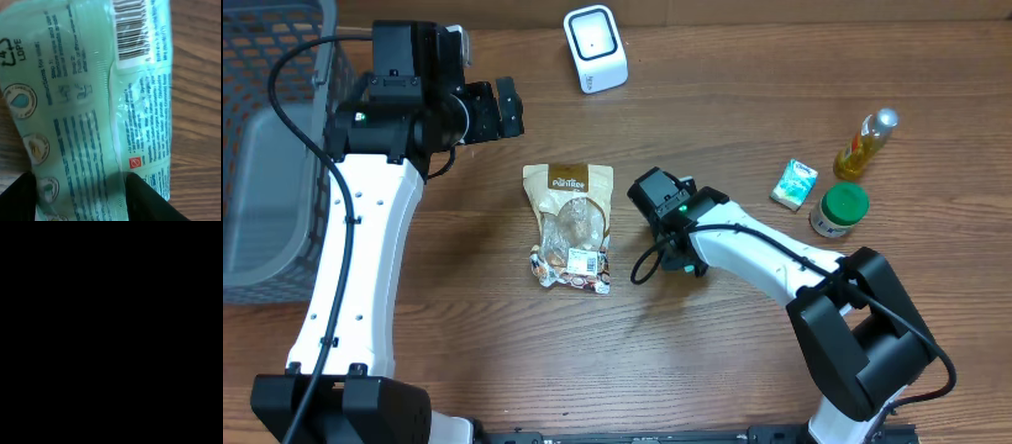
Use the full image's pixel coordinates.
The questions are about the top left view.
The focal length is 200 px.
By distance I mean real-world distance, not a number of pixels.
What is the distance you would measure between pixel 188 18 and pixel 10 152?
0.119 m

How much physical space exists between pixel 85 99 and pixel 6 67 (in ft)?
0.106

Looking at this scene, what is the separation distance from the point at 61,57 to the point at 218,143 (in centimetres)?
11.9

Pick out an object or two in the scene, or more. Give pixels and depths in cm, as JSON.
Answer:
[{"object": "barcode", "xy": [133, 27], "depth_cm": 8.2}, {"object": "green packet", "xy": [88, 110], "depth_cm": 8.1}]

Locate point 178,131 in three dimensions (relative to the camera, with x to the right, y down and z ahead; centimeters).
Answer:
(4.1, 1.3, 12.8)

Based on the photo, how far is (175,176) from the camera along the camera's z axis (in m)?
0.135

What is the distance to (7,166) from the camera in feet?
0.320

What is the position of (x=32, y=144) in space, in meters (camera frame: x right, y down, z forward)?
(-0.032, 0.014, 0.079)

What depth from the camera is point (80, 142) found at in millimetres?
82

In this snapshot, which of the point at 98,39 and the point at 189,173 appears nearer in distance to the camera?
the point at 98,39

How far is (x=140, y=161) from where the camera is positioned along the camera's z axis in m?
0.094

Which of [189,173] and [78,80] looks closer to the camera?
[78,80]

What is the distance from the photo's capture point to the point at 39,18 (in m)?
0.070

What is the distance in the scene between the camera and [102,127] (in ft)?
0.277

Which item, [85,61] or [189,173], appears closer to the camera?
[85,61]

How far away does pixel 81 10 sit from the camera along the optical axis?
7.4 centimetres

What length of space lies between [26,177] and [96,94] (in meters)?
0.046

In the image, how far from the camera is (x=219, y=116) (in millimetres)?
135
